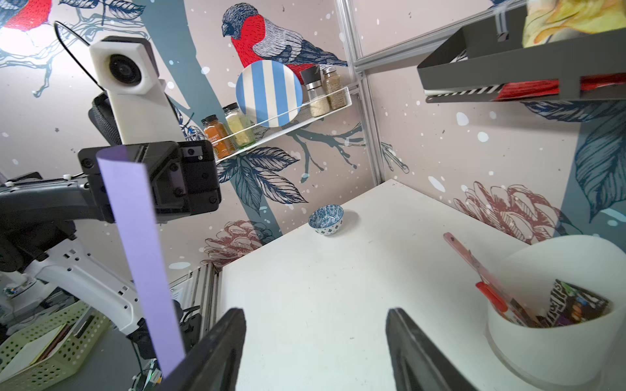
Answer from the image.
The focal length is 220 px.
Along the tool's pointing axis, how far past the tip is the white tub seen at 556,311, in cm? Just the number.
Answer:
14.2
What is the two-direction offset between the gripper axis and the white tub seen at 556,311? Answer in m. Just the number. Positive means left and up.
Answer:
[-0.332, -0.184]
